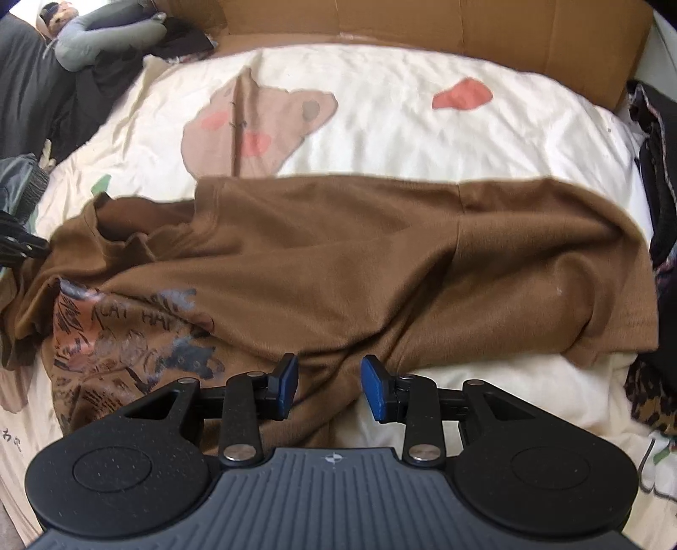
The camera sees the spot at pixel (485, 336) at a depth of 16.2 centimeters.
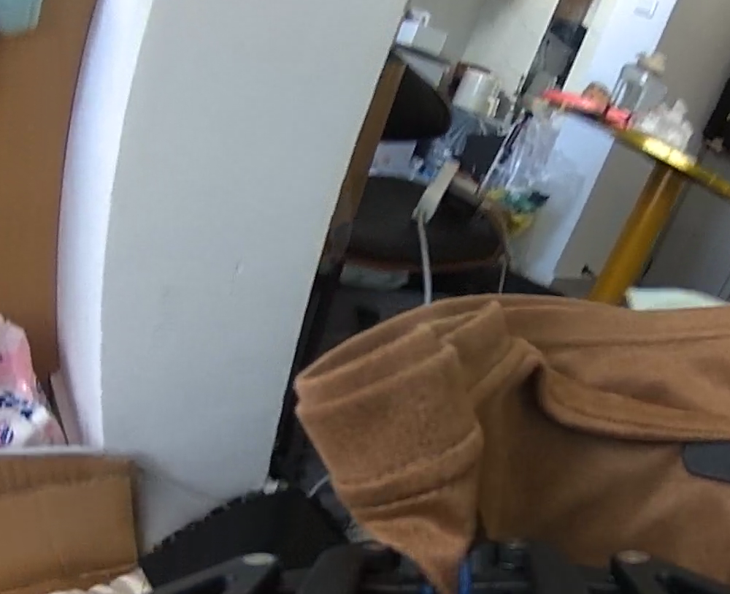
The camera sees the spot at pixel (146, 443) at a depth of 59.2 centimeters.
